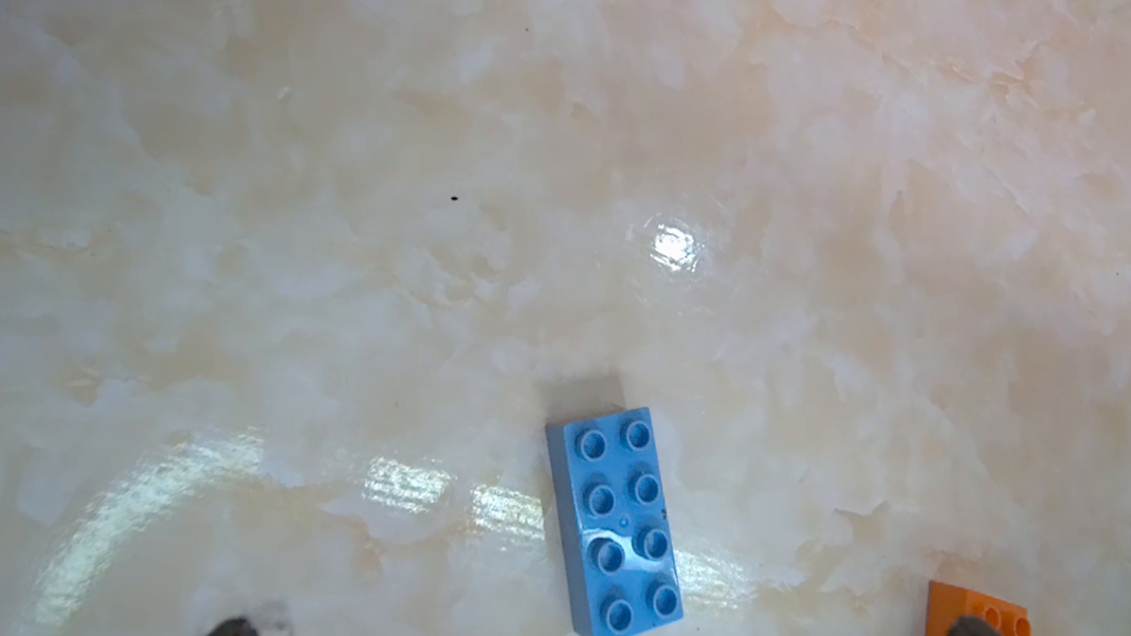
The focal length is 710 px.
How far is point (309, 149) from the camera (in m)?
0.235
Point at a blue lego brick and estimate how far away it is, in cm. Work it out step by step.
Pixel: (602, 461)
Opposite edges: (560, 536), (666, 520)
Apparent size = sqrt((666 - 560)**2 + (536 - 520)**2) = 107 px
Actual size ~ 3.4 cm
Distance = focal length * actual size / apparent size = 710 * 3.4 / 107 = 22.6 cm
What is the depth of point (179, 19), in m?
0.229
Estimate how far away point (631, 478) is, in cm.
23.2
